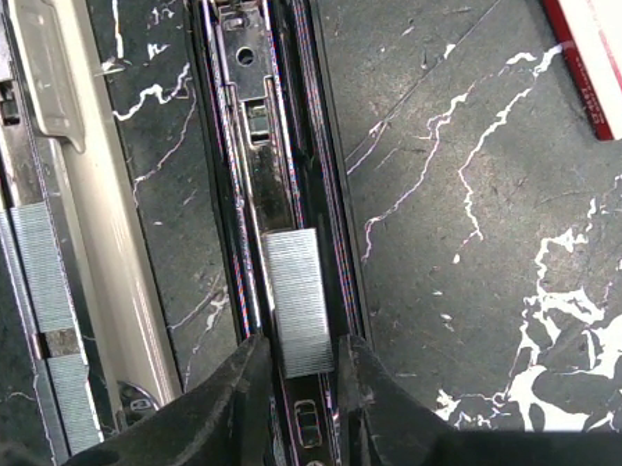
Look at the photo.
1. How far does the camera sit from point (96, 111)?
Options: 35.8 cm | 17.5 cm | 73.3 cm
17.5 cm
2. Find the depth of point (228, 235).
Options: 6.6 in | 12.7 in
6.6 in
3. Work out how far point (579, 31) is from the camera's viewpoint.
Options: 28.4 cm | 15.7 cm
15.7 cm
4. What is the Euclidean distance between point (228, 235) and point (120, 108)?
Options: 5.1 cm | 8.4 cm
5.1 cm
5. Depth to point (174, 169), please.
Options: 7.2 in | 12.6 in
7.2 in
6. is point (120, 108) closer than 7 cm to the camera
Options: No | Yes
No
